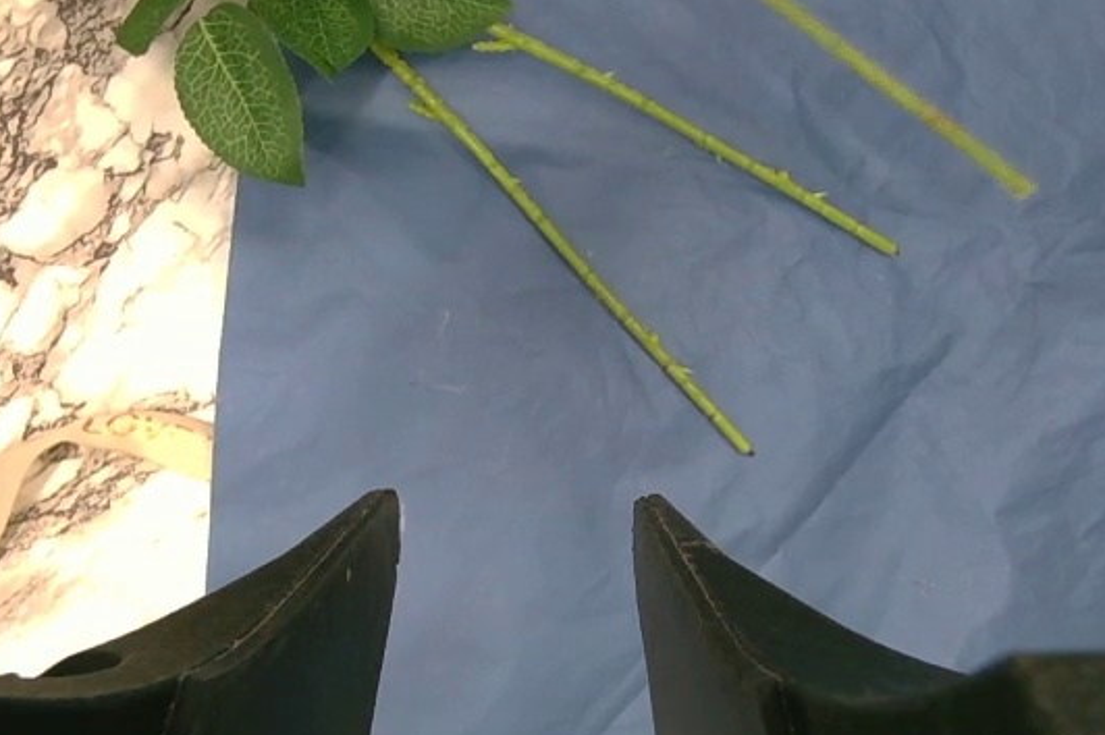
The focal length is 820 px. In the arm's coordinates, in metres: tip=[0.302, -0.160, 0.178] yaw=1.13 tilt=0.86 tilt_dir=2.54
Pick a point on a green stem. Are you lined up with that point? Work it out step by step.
Green stem: pixel (433, 102)
Spot straight below the gripper: (453, 447)
Error right in the image ≈ -0.008 m
Error up in the image ≈ 0.125 m
Image right, in the arm's axes = (cos(yaw), sin(yaw)) = (cos(1.13), sin(1.13)) = (0.427, 0.904)
Image up, in the arm's axes = (-sin(yaw), cos(yaw)) = (-0.904, 0.427)
Move = error right · image right + error up · image up = -0.008 · (0.427, 0.904) + 0.125 · (-0.904, 0.427) = (-0.116, 0.046) m
Goal = tip + move = (0.302, -0.160) + (-0.116, 0.046) = (0.186, -0.114) m
Distance to move = √((-0.116)² + 0.046²) = 0.125 m
Lined up (within 0.02 m)? 0.125 ≥ 0.02, so no
